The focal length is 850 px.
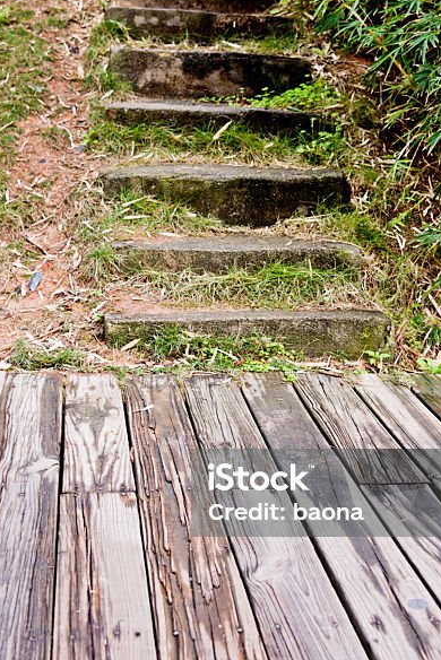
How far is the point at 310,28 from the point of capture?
3.59 meters

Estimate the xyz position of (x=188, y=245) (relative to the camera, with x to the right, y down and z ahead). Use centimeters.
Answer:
(-10, -26, 257)

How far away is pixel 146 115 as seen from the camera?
10.1 ft

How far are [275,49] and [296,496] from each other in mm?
2381

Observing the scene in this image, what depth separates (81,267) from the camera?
8.40 feet

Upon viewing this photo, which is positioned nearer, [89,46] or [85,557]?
[85,557]

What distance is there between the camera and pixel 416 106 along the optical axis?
2.91 meters

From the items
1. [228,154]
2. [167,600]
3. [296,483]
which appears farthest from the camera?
[228,154]

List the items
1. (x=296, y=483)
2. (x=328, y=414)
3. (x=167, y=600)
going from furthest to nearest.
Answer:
(x=328, y=414) → (x=296, y=483) → (x=167, y=600)

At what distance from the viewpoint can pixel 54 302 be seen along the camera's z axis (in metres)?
2.49

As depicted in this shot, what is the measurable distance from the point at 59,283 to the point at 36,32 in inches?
60.7

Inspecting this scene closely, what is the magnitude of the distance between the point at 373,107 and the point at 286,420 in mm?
1647

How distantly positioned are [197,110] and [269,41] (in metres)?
0.70

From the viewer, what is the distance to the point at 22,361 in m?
2.21

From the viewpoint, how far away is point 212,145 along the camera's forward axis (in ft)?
9.85

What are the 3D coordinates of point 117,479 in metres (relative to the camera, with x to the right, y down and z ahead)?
(-0.20, 0.29, 1.67)

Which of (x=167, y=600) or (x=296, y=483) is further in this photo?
(x=296, y=483)

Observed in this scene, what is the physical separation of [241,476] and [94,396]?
0.51 metres

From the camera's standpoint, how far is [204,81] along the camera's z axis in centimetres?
331

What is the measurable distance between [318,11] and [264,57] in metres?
0.32

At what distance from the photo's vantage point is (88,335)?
7.70 ft

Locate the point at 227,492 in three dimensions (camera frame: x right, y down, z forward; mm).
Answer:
(15, 309, 1636)

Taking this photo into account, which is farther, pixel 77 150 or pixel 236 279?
pixel 77 150
